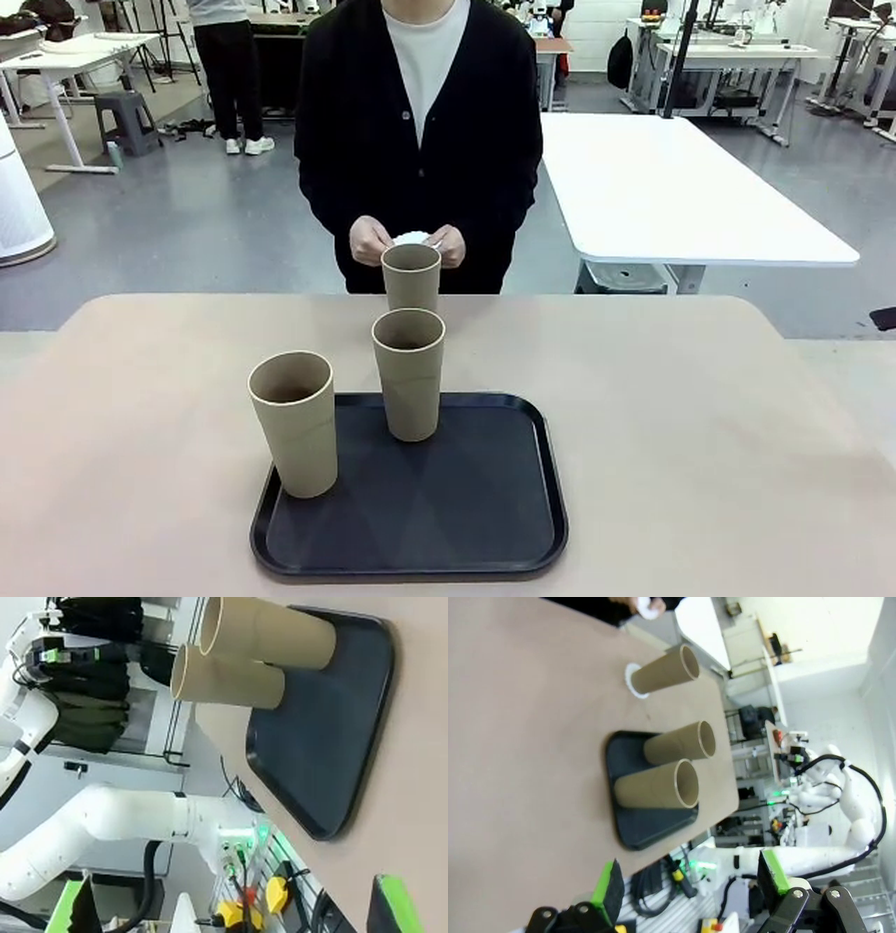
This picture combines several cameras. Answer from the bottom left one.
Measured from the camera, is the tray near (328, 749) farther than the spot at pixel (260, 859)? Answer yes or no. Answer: no
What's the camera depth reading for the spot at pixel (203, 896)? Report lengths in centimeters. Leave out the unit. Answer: 367.5
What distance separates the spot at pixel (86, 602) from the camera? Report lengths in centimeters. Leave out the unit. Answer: 384.4
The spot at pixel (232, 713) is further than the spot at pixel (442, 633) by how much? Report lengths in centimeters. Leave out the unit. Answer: 53.2
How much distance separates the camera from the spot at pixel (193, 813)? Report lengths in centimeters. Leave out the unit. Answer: 107.6
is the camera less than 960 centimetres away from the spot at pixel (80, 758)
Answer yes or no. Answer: yes
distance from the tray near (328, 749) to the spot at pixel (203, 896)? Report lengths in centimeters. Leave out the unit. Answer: 323.9
